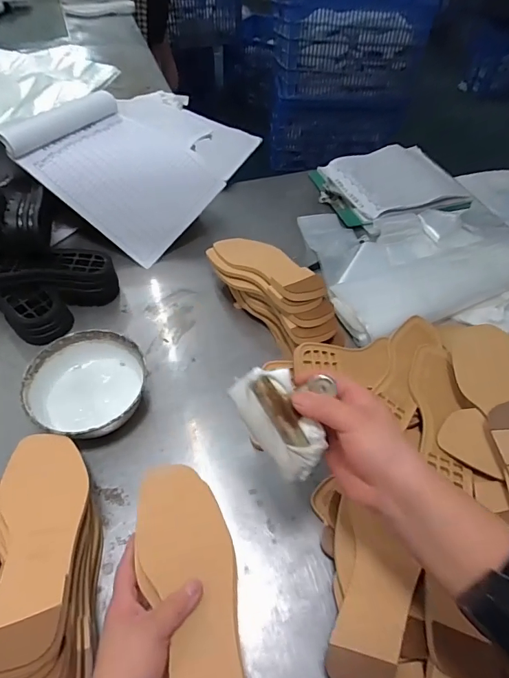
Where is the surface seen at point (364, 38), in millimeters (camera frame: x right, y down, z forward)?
(391, -1070, 1504)

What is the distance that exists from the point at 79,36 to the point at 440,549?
61.11 inches

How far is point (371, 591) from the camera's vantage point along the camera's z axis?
418 mm

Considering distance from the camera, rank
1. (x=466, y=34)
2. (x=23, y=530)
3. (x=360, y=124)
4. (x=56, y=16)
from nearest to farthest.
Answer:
(x=23, y=530)
(x=56, y=16)
(x=360, y=124)
(x=466, y=34)

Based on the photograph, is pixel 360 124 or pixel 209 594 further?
pixel 360 124

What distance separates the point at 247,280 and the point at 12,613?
468mm

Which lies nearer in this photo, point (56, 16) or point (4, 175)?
point (4, 175)

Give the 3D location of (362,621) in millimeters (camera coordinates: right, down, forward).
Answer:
(105, 274, 409)

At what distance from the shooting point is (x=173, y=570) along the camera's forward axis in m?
0.40

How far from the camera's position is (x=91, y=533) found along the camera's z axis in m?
0.45

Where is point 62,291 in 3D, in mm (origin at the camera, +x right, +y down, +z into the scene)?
(-285, -70, 627)

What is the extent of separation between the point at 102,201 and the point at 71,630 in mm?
601

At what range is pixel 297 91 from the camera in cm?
164.9

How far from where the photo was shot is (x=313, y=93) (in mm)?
1640

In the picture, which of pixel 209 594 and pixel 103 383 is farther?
pixel 103 383

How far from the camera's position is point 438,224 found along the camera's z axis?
0.80 meters

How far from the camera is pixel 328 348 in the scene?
0.57 meters

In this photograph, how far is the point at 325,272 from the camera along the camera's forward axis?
28.96 inches

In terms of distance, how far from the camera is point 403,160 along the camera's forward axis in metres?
0.88

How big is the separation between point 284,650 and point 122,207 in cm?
66.6

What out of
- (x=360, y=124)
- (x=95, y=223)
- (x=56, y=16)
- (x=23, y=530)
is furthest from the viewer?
(x=360, y=124)

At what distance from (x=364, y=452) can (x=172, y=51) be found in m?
2.03

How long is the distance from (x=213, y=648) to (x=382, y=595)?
0.17 meters
